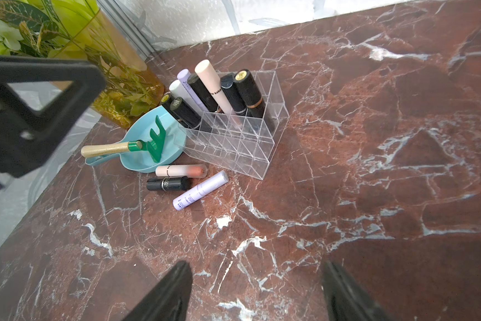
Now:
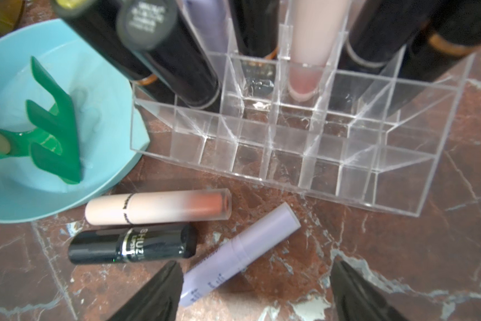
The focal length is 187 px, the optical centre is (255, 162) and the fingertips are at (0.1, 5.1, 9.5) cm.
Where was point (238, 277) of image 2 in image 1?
[199, 203]
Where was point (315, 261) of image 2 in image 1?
[231, 200]
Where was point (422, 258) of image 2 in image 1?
[277, 203]
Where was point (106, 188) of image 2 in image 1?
[165, 163]
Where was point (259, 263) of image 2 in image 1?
[209, 199]
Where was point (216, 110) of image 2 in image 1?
[198, 129]
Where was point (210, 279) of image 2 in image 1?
[186, 198]
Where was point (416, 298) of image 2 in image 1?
[269, 222]
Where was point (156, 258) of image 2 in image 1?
[172, 188]
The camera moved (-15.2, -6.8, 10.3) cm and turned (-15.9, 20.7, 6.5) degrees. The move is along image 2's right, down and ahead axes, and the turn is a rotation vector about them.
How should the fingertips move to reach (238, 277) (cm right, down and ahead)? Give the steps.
Match in image 1: (199, 203)
Lens distortion: small
Without the rotation = (199, 203) rotated by (15.9, -20.7, -6.5) degrees = (119, 164)
Shift in x = 119 - 238 = -119 px
Pixels from centre = 119 - 255 = -136 px
Depth = (focal length * move right - pixels from centre * move ahead) / shift = (187 * (-15.2) - (-136) * 10.3) / (-119) = (-2842.4 - (-1400.8)) / (-119) = -1441.6 / (-119) = 12.1 cm
Right of the camera: about -1.1 cm
Down from the camera: about 7.0 cm
From the fingertips = (right, down, depth) - fingertips = (-1.1, 7.0, 12.1) - (0.1, 5.1, 9.5) = (-1.2, 1.9, 2.6) cm
Would closing now pinch that exact spot? no
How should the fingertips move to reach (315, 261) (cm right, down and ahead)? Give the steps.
Match in image 1: (231, 200)
Lens distortion: small
Without the rotation = (231, 200) rotated by (15.9, -20.7, -6.5) degrees = (159, 155)
Shift in x = 159 - 315 = -156 px
Pixels from centre = 159 - 255 = -96 px
Depth = (focal length * move right - pixels from centre * move ahead) / shift = (187 * (-15.2) - (-96) * 10.3) / (-156) = (-2842.4 - (-988.8)) / (-156) = -1853.6 / (-156) = 11.9 cm
Right of the camera: about 3.8 cm
Down from the camera: about 5.9 cm
From the fingertips = (right, down, depth) - fingertips = (3.8, 5.9, 11.9) - (0.1, 5.1, 9.5) = (3.7, 0.8, 2.4) cm
Would closing now pinch that exact spot? no
